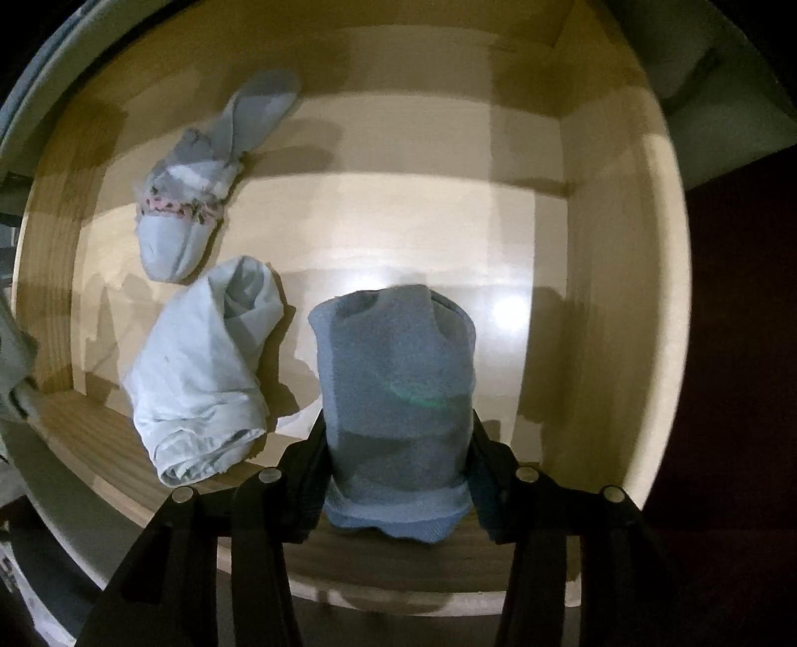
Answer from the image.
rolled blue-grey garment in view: Y
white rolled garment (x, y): x=204, y=369
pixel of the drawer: x=588, y=299
